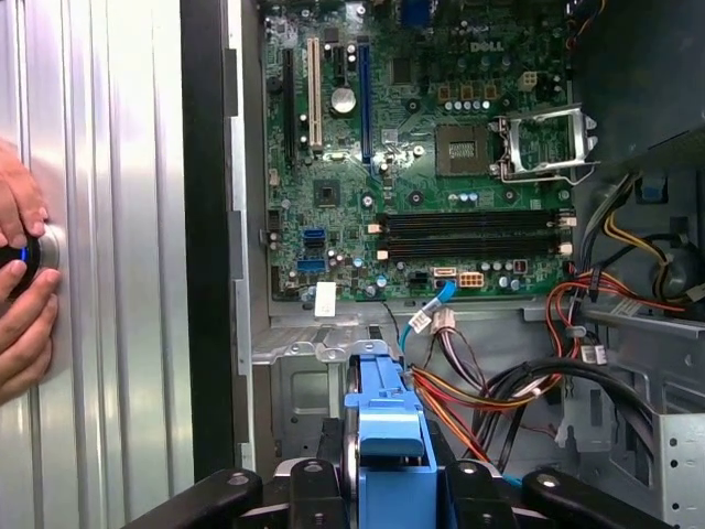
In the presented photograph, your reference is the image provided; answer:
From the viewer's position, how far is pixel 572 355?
0.32 m

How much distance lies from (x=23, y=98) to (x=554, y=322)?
486 mm

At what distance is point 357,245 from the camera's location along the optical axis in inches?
13.73

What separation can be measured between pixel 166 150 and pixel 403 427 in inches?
13.45

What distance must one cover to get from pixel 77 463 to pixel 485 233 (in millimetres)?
398

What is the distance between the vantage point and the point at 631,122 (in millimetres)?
279

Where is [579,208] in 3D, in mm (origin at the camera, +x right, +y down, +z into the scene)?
(186, -50, 354)

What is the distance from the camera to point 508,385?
0.31m

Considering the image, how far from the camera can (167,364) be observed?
375 mm

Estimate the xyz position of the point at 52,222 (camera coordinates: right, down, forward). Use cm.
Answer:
(-26.1, -4.2, 37.5)

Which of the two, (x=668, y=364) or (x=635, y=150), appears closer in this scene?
(x=668, y=364)

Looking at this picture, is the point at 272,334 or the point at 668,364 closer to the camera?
the point at 668,364

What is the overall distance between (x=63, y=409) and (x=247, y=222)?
0.30 metres

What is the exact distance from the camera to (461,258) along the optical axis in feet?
1.13

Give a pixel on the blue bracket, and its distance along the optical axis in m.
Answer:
[386,423], 0.118 m

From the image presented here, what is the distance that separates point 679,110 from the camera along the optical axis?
237 mm

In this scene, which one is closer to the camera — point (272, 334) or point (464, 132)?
point (272, 334)

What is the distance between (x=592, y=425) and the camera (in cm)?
30.2
